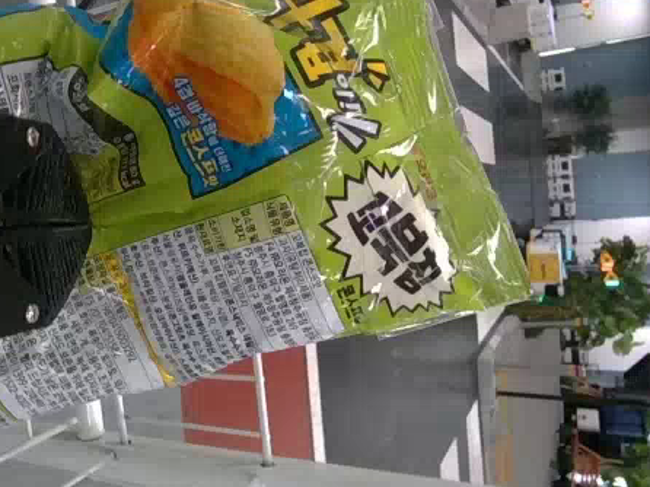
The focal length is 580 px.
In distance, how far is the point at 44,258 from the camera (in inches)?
5.48

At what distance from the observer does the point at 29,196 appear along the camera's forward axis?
0.443ft

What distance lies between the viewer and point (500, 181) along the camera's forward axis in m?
6.792

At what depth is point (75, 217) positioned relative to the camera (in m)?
0.152

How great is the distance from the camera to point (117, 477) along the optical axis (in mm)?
242

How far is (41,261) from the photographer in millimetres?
139

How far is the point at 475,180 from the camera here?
0.643 ft

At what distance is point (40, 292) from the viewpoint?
0.140 metres
